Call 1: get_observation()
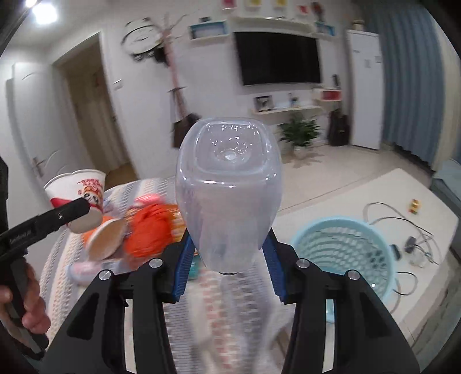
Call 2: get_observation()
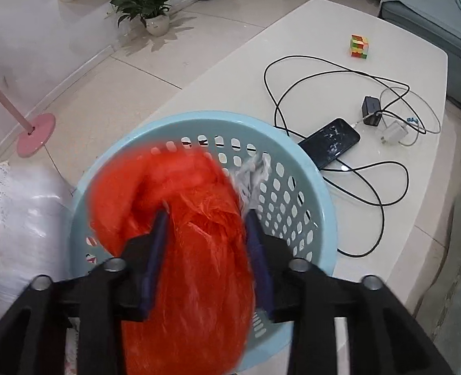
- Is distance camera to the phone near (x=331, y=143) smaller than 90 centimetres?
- yes
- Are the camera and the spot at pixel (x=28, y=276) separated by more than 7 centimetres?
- yes
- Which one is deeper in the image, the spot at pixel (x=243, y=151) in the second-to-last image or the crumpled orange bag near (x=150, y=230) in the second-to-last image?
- the crumpled orange bag near (x=150, y=230) in the second-to-last image
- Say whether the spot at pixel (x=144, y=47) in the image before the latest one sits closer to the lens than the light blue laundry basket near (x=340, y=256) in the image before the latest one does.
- no
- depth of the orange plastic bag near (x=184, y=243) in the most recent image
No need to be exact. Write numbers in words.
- eleven centimetres
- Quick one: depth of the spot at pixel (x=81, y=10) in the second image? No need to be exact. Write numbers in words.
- one hundred seventeen centimetres
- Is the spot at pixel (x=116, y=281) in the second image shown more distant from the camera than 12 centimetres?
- no
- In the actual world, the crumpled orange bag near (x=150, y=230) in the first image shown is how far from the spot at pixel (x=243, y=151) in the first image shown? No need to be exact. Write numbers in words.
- twenty-five centimetres
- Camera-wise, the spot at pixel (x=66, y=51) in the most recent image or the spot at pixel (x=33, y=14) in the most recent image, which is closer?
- the spot at pixel (x=33, y=14) in the most recent image
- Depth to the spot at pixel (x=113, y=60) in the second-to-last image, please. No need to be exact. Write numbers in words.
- one hundred fourteen centimetres
